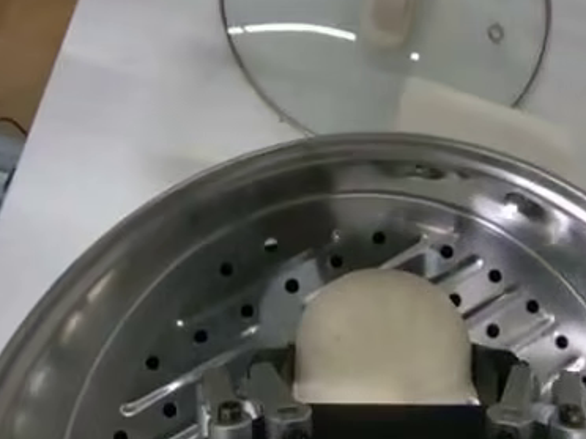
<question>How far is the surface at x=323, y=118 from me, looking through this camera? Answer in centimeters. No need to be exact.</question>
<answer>42 centimeters</answer>
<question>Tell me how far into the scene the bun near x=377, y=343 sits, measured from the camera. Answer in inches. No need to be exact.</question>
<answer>7 inches</answer>
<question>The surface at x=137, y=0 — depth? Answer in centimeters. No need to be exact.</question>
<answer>45 centimeters</answer>
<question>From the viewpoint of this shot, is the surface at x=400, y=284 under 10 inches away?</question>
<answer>Yes</answer>
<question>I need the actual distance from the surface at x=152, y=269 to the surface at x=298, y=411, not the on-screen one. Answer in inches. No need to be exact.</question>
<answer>4 inches</answer>
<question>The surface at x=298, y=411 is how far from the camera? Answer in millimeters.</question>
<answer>128 millimeters</answer>
